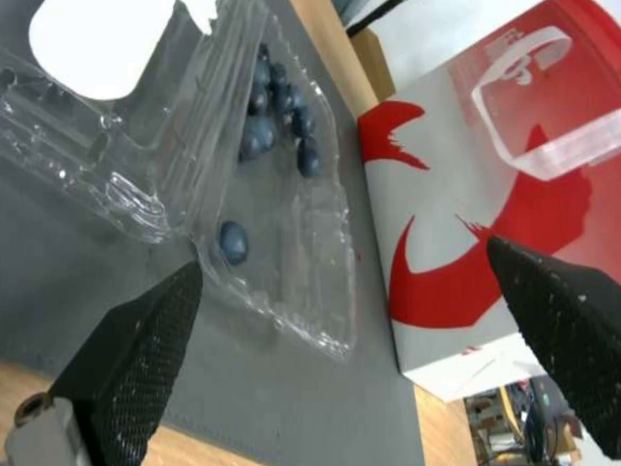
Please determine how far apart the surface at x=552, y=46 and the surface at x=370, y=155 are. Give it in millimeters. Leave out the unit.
224
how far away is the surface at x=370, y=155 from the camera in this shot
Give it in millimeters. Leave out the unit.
482
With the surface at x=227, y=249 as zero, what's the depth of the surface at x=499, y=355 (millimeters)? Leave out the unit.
200
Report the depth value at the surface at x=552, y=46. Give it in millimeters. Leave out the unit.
354
